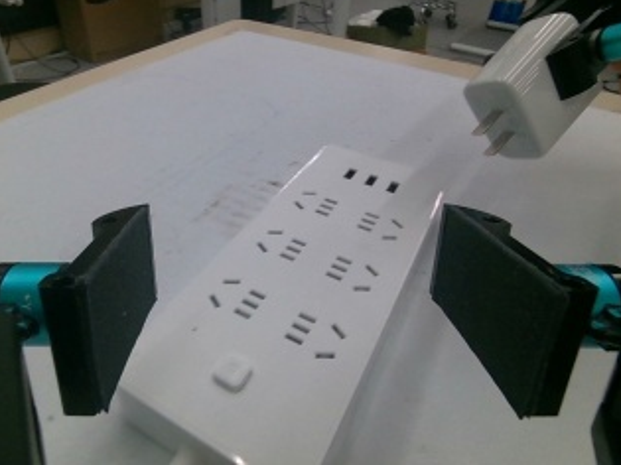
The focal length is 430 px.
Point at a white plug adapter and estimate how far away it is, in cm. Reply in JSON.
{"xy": [519, 107], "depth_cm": 19.1}
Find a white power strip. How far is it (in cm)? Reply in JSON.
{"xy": [251, 357], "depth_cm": 17.2}
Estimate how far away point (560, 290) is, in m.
0.068
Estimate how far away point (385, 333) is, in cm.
20.2
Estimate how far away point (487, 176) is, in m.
0.335
